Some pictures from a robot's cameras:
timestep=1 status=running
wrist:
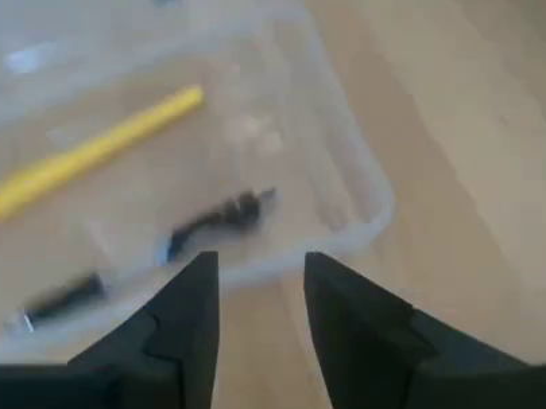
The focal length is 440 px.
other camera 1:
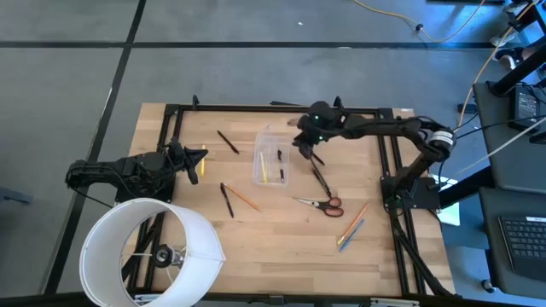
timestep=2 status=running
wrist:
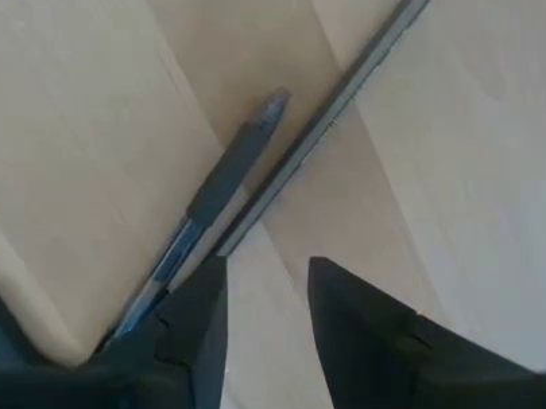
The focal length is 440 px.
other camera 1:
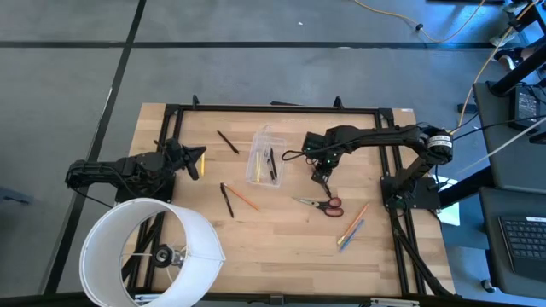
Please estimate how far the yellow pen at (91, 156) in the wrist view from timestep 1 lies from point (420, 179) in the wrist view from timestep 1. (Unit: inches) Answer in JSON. {"result_in": 6.8}
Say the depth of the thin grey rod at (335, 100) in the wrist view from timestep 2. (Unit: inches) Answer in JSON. {"result_in": 6.0}
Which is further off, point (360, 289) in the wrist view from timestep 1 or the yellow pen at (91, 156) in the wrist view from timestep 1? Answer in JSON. {"result": "yellow pen at (91, 156) in the wrist view from timestep 1"}
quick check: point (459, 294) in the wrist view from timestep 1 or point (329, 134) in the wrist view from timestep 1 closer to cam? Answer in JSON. {"result": "point (459, 294) in the wrist view from timestep 1"}
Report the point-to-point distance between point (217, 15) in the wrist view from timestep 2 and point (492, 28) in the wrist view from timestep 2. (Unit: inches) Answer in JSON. {"result_in": 3.6}
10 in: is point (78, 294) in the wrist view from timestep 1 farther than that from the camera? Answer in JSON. {"result": false}
